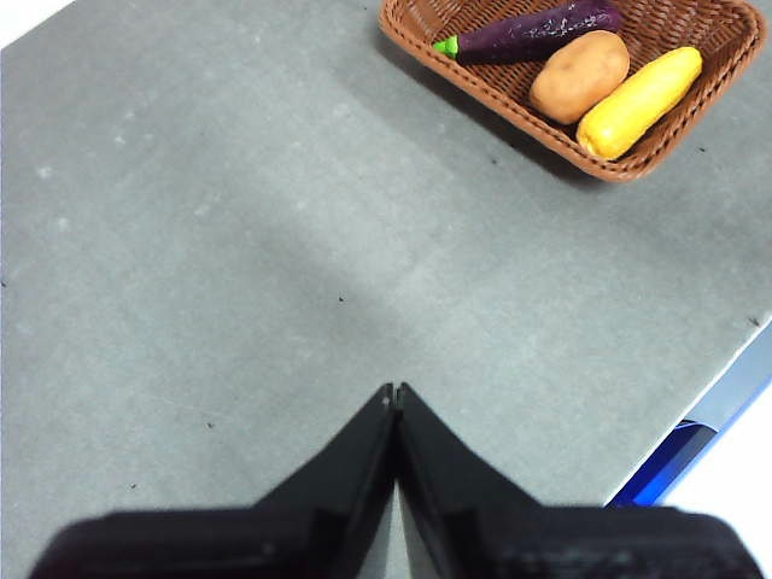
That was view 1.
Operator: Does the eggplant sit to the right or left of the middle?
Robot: Right
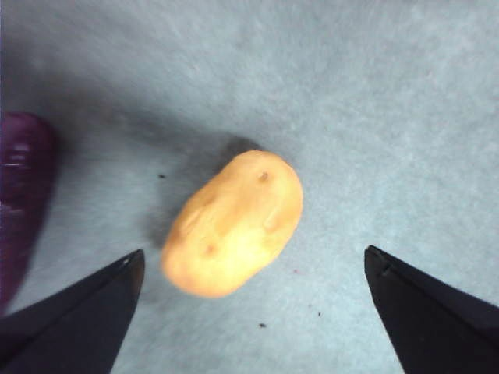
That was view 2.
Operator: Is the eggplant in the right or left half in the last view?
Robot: Left
